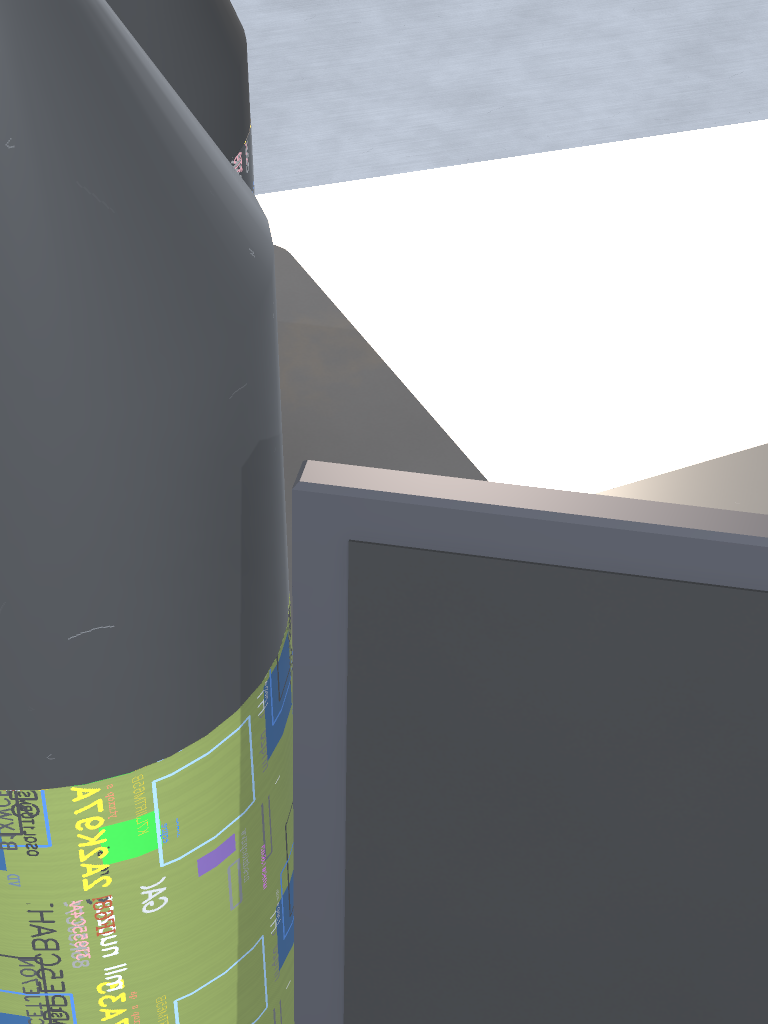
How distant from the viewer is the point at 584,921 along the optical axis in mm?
438

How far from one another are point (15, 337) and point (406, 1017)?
14.7 centimetres

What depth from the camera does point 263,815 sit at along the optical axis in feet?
1.574

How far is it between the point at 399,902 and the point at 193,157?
0.130 m

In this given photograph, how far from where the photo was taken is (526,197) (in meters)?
0.834

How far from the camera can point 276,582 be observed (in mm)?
454

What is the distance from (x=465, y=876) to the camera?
1.434 ft

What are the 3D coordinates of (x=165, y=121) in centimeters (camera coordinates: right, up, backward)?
(-3.3, 5.9, -40.0)

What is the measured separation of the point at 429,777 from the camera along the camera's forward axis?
0.426 meters

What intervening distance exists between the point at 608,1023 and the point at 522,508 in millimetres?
105

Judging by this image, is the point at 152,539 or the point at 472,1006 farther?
the point at 472,1006

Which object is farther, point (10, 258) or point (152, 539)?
point (152, 539)

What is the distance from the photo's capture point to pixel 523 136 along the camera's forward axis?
1.981 m

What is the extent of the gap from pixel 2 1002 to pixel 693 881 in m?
0.135

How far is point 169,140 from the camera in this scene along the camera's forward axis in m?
0.400

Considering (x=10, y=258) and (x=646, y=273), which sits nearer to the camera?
(x=10, y=258)

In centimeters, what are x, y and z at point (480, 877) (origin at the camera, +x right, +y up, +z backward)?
(1.6, -6.1, -43.7)

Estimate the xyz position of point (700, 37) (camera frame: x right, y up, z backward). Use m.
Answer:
(0.251, 0.376, -2.082)

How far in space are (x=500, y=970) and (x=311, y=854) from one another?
0.126 ft

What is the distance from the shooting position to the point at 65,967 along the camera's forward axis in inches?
18.60

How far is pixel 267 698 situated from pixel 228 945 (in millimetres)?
55

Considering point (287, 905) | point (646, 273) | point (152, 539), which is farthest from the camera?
point (646, 273)

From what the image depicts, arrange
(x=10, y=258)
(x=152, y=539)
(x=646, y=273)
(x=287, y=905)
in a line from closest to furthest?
(x=10, y=258) → (x=152, y=539) → (x=287, y=905) → (x=646, y=273)
